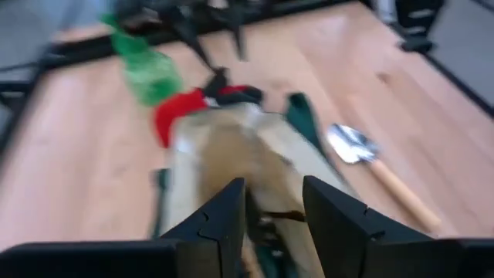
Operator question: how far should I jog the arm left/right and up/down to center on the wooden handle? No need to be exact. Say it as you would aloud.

sixteen centimetres right, then nine centimetres down

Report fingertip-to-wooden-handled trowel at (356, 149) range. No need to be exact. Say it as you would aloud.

twenty-six centimetres

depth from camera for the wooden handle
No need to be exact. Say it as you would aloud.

twenty-eight centimetres

